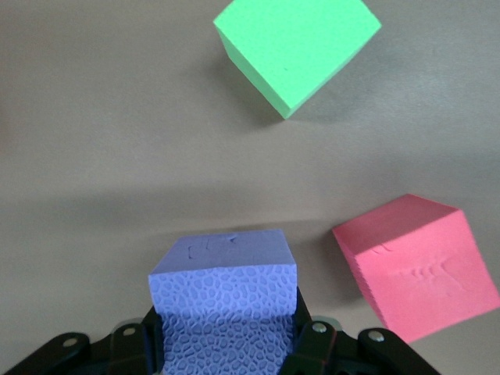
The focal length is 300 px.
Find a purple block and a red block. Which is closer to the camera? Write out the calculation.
Purple block: pixel (223, 290), depth ≈ 12.0 cm
Red block: pixel (418, 266), depth ≈ 16.3 cm
Compare the depths: 12.0 < 16.3
Closer to the camera: purple block
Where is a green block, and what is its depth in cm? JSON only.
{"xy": [297, 47], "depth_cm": 15.0}
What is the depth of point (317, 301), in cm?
23.0
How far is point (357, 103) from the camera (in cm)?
21.1
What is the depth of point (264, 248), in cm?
14.2
